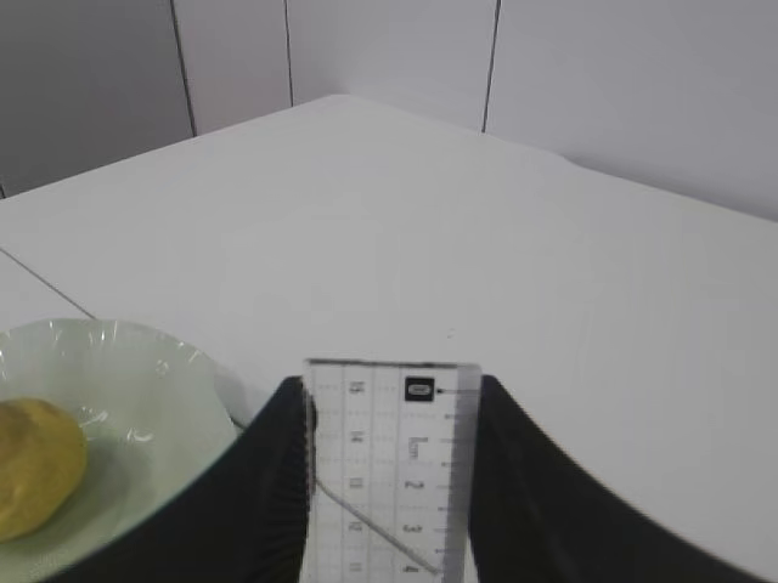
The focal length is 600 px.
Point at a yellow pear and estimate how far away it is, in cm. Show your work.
Position in the image: (37, 467)
Opposite edges: (43, 401), (43, 524)
Apparent span = 524 − 401 = 123 px
True span ≈ 6.4 cm
Distance from the camera = focal length × true span ÷ apparent span = 600 × 6.4 ÷ 123 = 31.2 cm
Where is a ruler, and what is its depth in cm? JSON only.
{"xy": [392, 467], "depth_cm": 10.8}
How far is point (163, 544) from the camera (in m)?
0.066
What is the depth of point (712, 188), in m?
0.725
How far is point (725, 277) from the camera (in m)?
0.575
